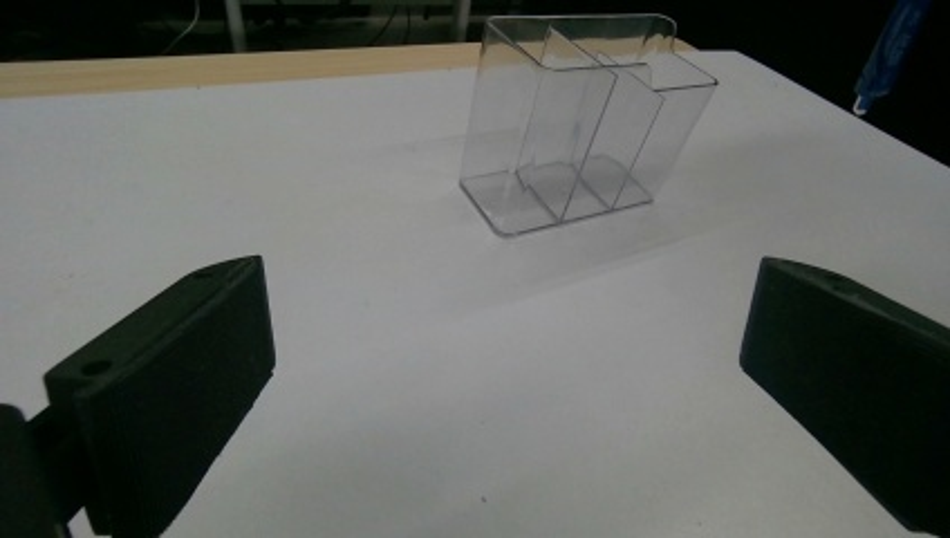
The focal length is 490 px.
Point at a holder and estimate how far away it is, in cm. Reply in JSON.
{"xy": [583, 119], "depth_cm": 24.4}
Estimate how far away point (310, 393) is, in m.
0.199
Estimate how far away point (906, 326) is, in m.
0.066
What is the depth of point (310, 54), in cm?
44.8
